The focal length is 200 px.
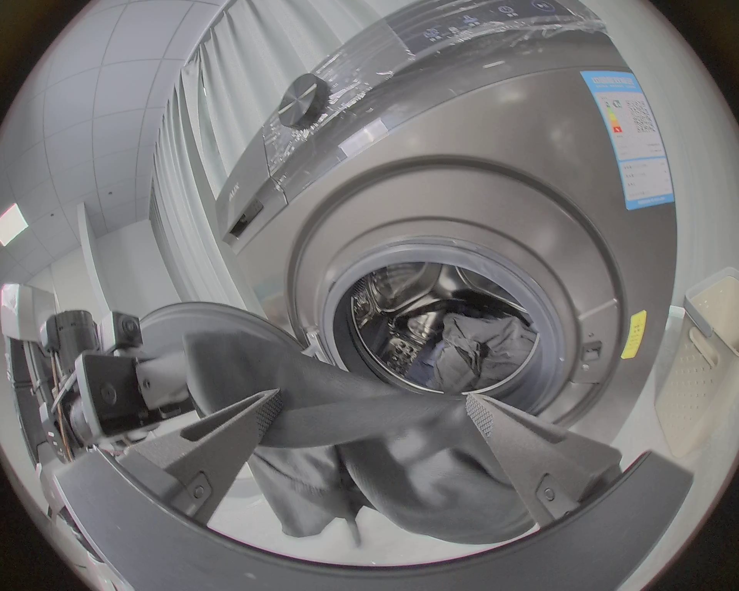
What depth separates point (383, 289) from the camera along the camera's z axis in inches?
23.54

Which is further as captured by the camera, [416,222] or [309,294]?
[309,294]

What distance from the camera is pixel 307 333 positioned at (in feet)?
1.13

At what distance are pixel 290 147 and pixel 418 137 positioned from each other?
5.33 inches

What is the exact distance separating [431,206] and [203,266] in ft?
5.87

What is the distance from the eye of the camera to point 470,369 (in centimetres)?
34.0

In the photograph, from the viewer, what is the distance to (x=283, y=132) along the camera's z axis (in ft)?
0.57

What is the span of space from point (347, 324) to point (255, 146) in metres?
0.31

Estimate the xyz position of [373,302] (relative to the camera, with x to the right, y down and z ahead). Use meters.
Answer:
(0.011, 0.026, 0.622)

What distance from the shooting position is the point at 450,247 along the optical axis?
16.5 cm

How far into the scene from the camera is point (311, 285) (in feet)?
0.93

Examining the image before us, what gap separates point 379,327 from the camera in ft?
1.82

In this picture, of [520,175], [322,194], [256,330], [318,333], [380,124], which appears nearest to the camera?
[520,175]

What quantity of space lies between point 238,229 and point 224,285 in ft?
4.00

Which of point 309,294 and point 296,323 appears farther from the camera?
point 296,323

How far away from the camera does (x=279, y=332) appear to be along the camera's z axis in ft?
1.02

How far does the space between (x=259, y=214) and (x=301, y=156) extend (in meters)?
0.12

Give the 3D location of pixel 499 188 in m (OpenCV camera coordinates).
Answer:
(0.099, -0.081, 0.127)

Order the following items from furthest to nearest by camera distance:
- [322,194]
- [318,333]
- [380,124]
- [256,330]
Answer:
[318,333]
[256,330]
[322,194]
[380,124]

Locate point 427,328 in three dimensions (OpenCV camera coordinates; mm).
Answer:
(168, 102, 577)

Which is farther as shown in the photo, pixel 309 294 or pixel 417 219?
pixel 309 294

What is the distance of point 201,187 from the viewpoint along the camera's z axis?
92.2 cm

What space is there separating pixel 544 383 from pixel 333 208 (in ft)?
1.02
